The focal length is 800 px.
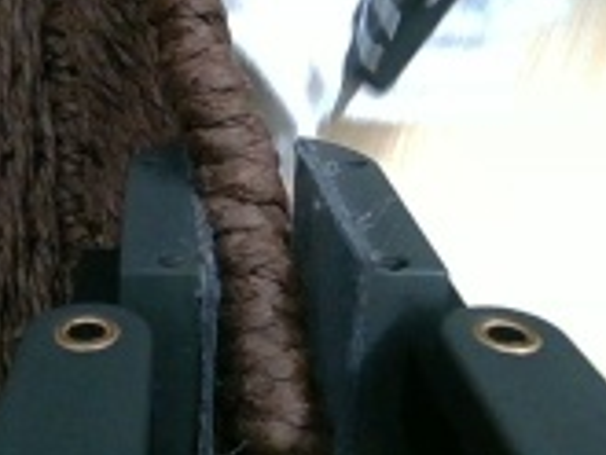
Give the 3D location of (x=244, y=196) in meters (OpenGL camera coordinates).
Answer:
(-0.007, 0.004, -0.095)

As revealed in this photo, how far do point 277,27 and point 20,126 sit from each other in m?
0.095

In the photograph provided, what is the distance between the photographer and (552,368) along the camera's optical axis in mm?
72

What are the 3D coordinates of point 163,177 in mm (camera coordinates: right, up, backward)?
(-19, 7, -104)

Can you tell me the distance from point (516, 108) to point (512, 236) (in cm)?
4.4

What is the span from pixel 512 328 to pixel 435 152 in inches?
6.68

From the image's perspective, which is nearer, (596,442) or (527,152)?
(596,442)

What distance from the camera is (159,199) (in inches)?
3.70

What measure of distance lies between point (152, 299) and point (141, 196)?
0.019 meters

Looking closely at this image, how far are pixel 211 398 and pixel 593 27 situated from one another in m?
0.235

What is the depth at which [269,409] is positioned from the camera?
0.084m

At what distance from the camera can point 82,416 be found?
6.2 centimetres

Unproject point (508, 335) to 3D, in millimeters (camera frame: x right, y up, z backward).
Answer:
(18, -10, -77)

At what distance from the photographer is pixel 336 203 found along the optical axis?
0.295 ft

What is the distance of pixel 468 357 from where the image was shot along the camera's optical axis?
7.2cm

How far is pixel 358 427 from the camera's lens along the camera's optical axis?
0.263 ft

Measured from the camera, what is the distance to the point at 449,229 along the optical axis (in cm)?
23.4

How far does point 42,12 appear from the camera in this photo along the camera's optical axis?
0.215m

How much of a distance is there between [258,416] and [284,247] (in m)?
0.020
